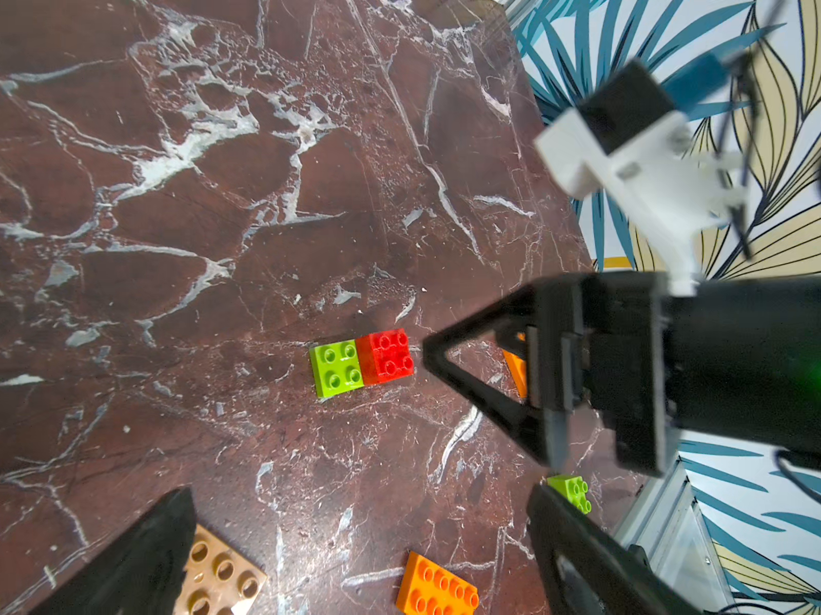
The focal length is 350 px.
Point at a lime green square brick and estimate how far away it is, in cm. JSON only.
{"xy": [332, 357], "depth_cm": 23.2}
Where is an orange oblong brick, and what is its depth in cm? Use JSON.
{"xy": [434, 592], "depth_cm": 23.6}
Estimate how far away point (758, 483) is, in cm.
47.9
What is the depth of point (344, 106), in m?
0.31
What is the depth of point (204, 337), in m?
0.20
